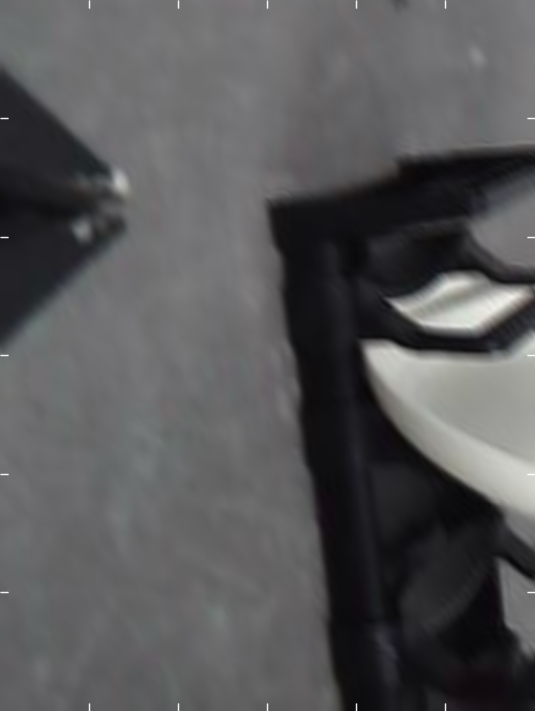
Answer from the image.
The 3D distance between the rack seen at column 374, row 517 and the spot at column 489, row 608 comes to 12 centimeters.
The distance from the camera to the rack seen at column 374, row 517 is 46 centimeters.
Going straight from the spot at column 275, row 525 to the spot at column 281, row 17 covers 18 centimeters.
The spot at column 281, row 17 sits 43 centimeters from the camera.
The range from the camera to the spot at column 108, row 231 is 13 centimeters.
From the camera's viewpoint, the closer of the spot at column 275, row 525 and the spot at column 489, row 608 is the spot at column 275, row 525.
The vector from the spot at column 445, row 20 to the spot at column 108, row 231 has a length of 45 centimeters.
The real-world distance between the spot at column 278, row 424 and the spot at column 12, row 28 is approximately 17 centimeters.
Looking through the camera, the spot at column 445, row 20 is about 55 centimeters away.
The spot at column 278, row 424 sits 44 centimeters from the camera.
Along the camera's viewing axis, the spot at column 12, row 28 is 32 centimeters out.
